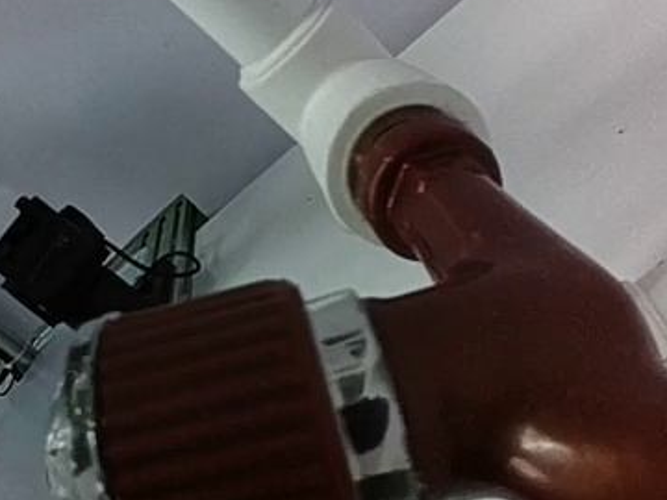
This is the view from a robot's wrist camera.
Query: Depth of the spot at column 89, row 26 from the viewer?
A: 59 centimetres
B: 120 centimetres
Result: A: 59 centimetres
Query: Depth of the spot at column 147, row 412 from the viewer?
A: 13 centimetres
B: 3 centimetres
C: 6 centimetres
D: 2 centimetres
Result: C: 6 centimetres
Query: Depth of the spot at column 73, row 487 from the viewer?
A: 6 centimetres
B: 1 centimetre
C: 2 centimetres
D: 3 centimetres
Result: A: 6 centimetres
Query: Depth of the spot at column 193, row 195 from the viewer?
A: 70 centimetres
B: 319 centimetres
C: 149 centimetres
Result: A: 70 centimetres
